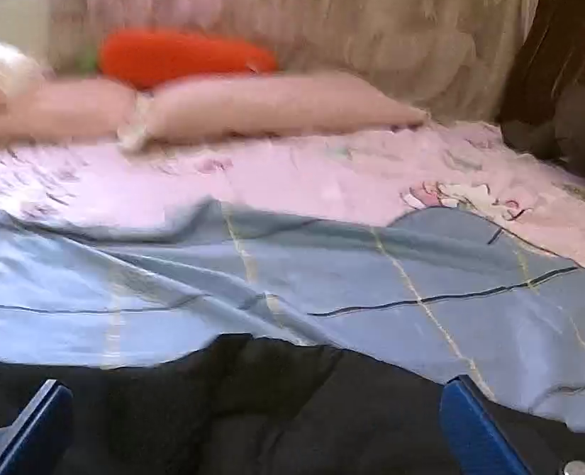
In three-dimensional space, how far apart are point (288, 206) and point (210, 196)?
11.8cm.
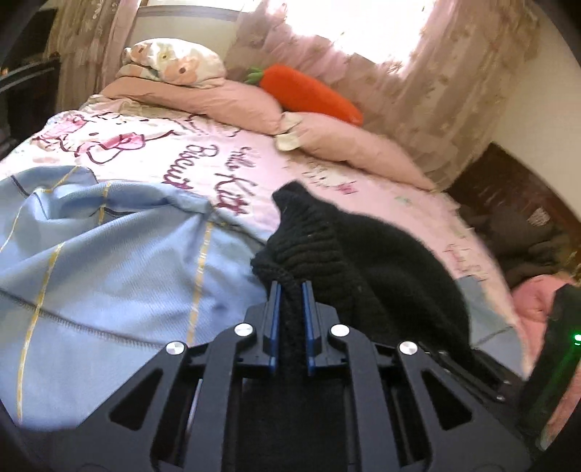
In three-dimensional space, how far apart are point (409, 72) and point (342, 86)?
37.2cm.
